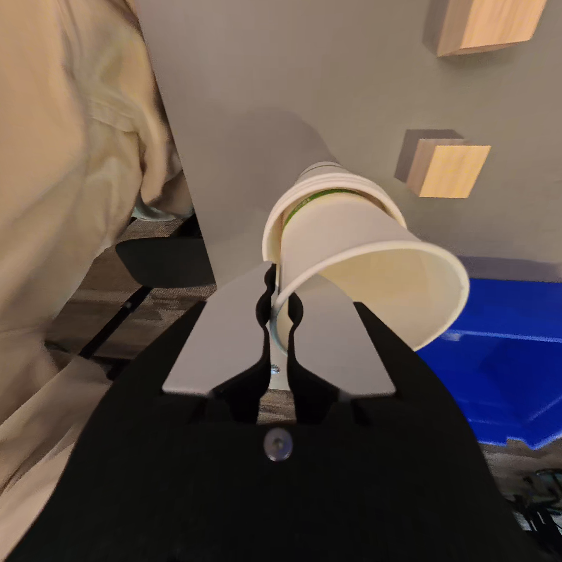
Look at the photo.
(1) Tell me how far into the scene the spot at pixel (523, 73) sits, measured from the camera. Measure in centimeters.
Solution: Around 17.7 centimeters
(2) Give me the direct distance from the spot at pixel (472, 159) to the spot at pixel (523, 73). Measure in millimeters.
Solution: Around 71 millimeters
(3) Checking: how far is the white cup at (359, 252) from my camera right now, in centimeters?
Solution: Around 8.5 centimeters
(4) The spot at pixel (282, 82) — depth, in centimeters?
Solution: Around 19.9 centimeters
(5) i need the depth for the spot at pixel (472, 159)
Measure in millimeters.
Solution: Around 183 millimeters
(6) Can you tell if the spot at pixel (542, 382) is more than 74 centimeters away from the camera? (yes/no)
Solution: No
